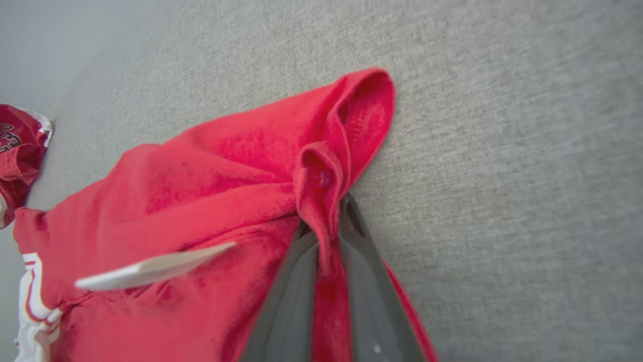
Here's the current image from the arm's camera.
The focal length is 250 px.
- If I'm looking through this camera, how far away is the spot at pixel (496, 153), in centimeters?
- Roughly 8.1 cm.
- If I'm looking through this camera, how far away is the spot at pixel (239, 95), in centimeters?
- Roughly 14.4 cm.
- If I'm looking through this camera, how far away is the spot at pixel (526, 182), in centimeters?
- Roughly 7.6 cm.
- If I'm looking through this camera, how far away is the spot at pixel (70, 170), in centimeters?
- Roughly 26.2 cm.
- If I'm looking through this camera, how far away is the spot at pixel (230, 160), in centimeters?
- Roughly 11.7 cm.
- If I'm looking through this camera, how far away is the spot at pixel (378, 172), in centimeters?
- Roughly 9.8 cm.
